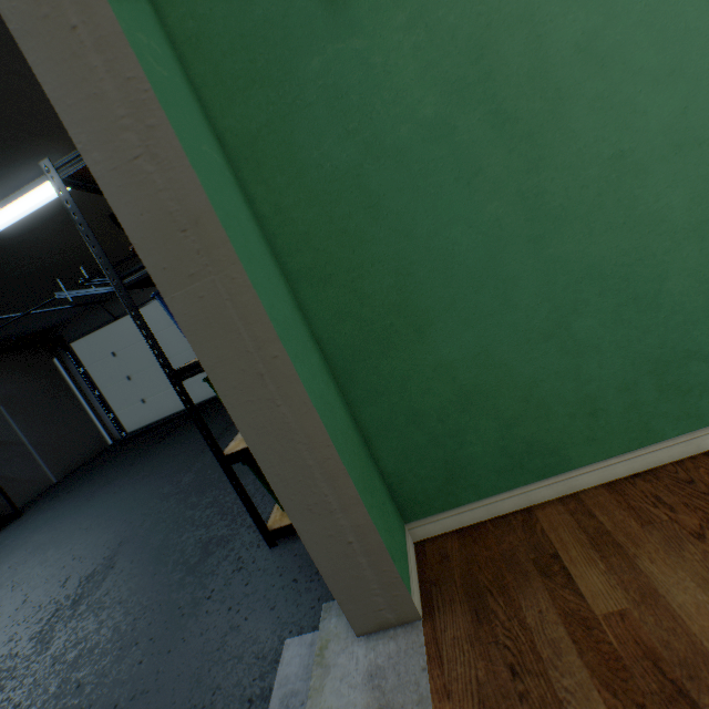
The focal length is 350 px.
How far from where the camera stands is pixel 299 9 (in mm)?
866

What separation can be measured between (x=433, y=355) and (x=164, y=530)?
99.8 inches

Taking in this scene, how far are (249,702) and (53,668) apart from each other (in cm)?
129

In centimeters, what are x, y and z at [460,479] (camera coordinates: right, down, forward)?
(35, 41, 117)

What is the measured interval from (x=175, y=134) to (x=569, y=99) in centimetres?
93

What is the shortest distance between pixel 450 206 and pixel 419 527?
1043 millimetres

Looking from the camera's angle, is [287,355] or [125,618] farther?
[125,618]

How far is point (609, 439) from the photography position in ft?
3.62

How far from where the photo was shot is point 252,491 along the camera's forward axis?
2.53 meters

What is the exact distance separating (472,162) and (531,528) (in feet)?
3.56

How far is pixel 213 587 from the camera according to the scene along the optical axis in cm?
175

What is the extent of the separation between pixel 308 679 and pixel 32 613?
237cm

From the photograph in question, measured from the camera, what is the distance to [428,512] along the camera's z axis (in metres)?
1.22

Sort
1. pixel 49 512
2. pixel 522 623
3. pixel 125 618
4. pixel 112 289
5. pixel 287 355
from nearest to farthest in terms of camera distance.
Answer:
1. pixel 287 355
2. pixel 522 623
3. pixel 125 618
4. pixel 49 512
5. pixel 112 289

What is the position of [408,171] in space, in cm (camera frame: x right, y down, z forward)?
(14, -49, 94)

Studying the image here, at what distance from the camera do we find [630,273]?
973mm

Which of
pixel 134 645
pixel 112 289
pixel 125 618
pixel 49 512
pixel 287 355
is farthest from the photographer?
pixel 112 289

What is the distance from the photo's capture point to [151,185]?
732 millimetres

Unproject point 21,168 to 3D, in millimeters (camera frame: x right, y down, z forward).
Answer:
(-2010, -1120, 2141)

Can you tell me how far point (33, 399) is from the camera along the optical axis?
6074 mm

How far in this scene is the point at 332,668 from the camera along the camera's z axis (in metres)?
0.97

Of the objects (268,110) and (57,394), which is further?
(57,394)
